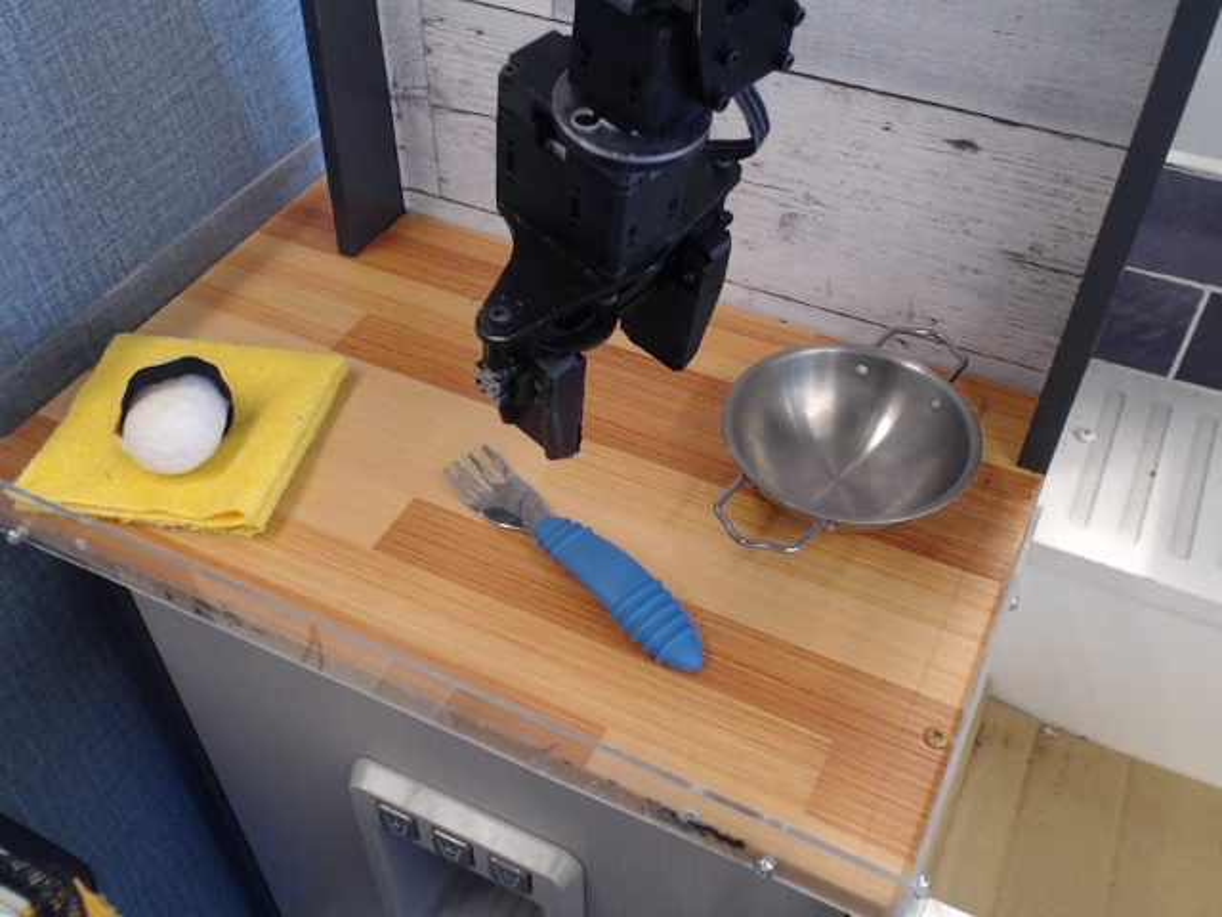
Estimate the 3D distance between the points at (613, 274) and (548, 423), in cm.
4.7
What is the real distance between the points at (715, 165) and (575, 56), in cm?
8.1
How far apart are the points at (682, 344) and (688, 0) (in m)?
0.136
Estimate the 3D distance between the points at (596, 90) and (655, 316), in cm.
10.9
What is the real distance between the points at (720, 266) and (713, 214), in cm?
1.6
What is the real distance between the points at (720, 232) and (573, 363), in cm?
6.9
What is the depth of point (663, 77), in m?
0.261
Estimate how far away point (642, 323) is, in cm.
38.3
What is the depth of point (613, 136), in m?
0.277
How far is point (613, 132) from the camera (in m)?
0.278
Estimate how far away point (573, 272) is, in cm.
31.3
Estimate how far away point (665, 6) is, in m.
0.252
